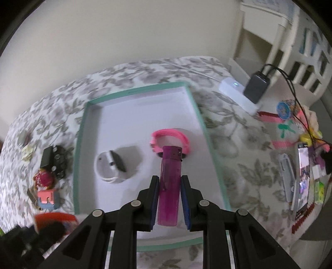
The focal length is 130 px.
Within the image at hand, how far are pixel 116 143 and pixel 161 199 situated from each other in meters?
0.151

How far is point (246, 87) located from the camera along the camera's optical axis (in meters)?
0.219

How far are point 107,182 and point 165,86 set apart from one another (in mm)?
221

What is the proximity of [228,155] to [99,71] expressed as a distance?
479 millimetres

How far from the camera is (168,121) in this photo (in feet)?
0.782

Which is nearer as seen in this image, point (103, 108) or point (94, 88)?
point (103, 108)

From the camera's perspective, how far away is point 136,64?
35.4 centimetres

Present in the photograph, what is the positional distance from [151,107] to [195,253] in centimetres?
28.0

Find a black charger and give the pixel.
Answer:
(53, 159)

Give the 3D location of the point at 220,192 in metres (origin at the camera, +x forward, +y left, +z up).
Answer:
(0.162, -0.075, -0.066)

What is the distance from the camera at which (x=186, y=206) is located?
7.9 centimetres

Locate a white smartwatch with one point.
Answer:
(108, 165)

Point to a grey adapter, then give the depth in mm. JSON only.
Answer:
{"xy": [256, 87], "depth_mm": 198}

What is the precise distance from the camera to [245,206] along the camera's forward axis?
0.546 ft

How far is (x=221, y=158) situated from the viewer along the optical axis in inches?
8.12

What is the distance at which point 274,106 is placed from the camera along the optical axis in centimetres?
27.2

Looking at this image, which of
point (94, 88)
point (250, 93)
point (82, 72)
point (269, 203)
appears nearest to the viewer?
point (269, 203)

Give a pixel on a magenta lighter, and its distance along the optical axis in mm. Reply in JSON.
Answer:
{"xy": [168, 184], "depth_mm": 113}

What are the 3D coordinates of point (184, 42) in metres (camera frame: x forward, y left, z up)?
(0.335, -0.056, 0.360)

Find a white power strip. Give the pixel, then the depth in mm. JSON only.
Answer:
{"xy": [238, 92], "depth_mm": 247}

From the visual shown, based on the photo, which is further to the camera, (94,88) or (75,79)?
(75,79)

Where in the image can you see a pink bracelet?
[172, 136]

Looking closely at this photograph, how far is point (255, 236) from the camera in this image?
45 mm
